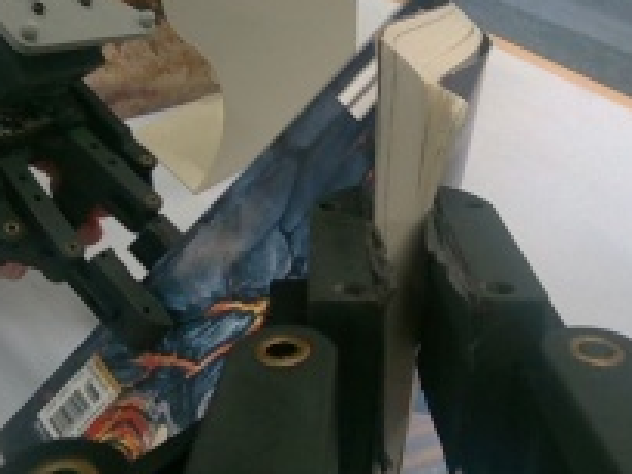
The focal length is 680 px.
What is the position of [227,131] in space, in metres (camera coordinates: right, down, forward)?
(-0.054, -0.065, 0.413)

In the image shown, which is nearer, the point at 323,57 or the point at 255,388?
the point at 255,388

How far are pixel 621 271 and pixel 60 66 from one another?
301 millimetres

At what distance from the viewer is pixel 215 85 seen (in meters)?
0.50

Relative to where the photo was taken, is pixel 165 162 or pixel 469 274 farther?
pixel 165 162

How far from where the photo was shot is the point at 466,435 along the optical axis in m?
0.08

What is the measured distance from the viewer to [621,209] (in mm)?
403

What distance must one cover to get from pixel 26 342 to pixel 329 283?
31.2cm

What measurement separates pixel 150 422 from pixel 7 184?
0.340 ft

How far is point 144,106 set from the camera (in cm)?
48.6

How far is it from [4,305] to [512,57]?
0.40m

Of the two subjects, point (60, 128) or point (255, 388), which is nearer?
point (255, 388)

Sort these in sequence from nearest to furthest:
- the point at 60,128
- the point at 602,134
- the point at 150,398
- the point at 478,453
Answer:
the point at 478,453 → the point at 150,398 → the point at 60,128 → the point at 602,134

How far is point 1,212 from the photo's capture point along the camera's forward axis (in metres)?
0.25

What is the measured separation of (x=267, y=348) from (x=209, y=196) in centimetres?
36.0

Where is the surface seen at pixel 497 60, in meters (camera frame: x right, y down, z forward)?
(0.144, -0.140, 0.525)

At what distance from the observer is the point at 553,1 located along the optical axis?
6.272 ft

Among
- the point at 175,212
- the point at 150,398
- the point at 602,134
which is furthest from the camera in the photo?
the point at 602,134

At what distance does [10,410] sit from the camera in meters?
0.32

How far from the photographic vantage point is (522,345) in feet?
0.25

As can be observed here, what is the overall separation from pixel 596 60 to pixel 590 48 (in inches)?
2.66

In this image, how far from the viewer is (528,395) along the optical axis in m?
0.07

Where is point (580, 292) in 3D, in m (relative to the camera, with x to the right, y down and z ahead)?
(0.142, 0.030, 0.359)
